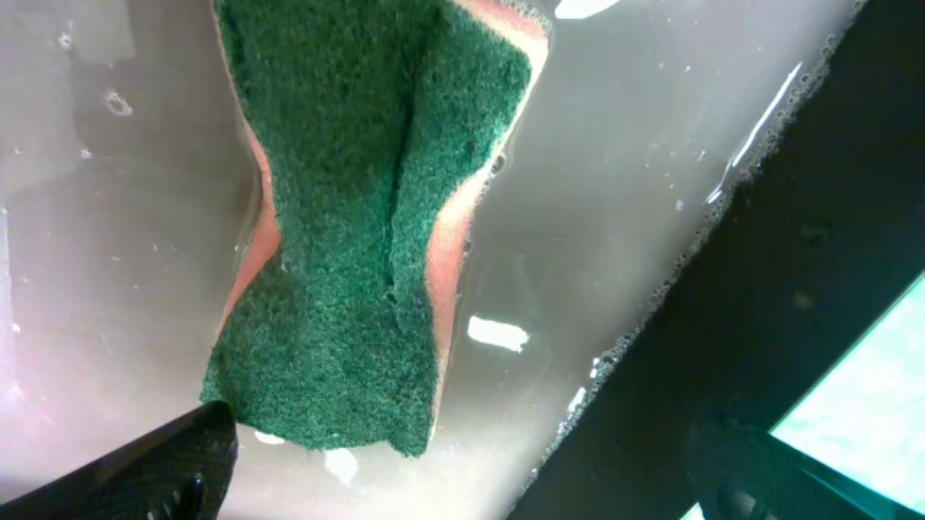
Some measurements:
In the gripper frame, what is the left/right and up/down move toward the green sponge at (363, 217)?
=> Left: 0.016 metres; up: 0.044 metres.
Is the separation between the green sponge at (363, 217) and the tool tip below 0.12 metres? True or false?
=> True.
